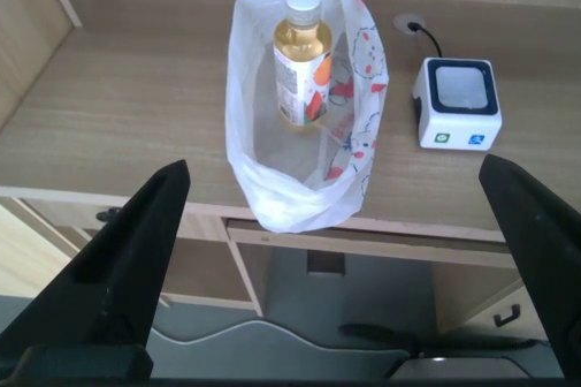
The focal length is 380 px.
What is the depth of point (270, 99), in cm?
53.0
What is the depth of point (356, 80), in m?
0.507
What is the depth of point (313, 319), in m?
1.040
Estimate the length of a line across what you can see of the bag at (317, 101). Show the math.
Physical size ≈ 18.0 cm
Opposite edges: (225, 99), (383, 104)
Apparent size = sqrt((383 - 225)^2 + (104 - 99)^2) = 158 px
